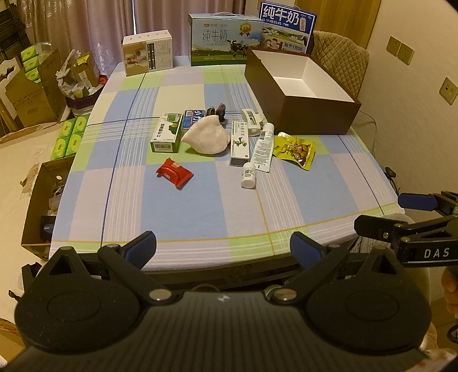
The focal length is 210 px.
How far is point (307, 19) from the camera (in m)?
0.600
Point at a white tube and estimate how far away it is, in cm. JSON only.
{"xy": [265, 146], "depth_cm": 47.6}
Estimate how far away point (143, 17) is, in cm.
114.4
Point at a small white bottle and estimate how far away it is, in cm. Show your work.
Position in the image: (248, 175)
Opposite edges: (248, 162), (248, 189)
Size in pixels = 189 - 162 = 27 px
Physical size ≈ 5.4 cm
Depth = focal length * physical size / size in pixels = 210 * 5.4 / 27 = 42.0 cm
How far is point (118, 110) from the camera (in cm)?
53.4
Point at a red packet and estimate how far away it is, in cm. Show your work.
Position in the image: (175, 172)
Opposite edges: (169, 180), (180, 165)
Size in pixels = sqrt((180 - 169)^2 + (180 - 165)^2) = 19 px
Physical size ≈ 3.6 cm
Depth = focal length * physical size / size in pixels = 210 * 3.6 / 19 = 39.8 cm
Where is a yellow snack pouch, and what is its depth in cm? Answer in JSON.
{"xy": [295, 149], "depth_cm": 47.2}
